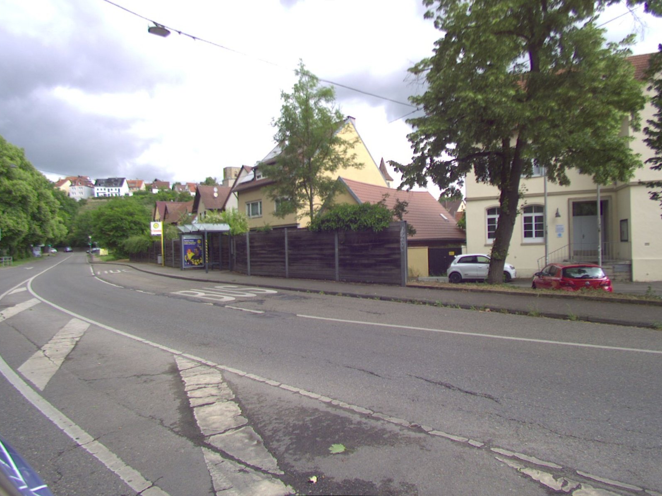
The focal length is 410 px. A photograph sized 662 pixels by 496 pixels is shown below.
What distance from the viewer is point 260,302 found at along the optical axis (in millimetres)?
11927

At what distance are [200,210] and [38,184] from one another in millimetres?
19817

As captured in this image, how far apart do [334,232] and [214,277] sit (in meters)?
7.81

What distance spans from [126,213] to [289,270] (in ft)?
125

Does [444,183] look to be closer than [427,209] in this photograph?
Yes

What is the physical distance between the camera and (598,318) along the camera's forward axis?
25.1 ft

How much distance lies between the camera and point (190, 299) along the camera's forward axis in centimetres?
1339

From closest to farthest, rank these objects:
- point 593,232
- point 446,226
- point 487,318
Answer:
point 487,318, point 593,232, point 446,226

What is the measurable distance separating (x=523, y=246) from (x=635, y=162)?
39.0ft

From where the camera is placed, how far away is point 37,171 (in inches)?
2449

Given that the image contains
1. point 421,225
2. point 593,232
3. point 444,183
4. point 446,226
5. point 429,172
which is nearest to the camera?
point 444,183

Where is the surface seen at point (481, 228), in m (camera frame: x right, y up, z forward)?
(8.96, 1.13, 24.52)

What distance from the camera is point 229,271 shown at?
24.1 m

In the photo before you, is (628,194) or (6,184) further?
(6,184)

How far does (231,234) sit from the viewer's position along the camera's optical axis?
2262cm

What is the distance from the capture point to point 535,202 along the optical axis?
2340 cm

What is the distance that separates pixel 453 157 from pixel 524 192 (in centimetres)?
481

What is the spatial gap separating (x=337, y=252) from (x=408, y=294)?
4602 millimetres

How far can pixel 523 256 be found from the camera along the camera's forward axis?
2367cm

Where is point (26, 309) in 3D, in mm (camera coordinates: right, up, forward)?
(-8208, -1610, 11149)

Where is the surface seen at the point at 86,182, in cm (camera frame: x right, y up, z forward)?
(-2086, 544, 3528)

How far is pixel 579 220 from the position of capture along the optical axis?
23.3m

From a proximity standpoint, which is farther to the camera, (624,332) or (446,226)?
(446,226)
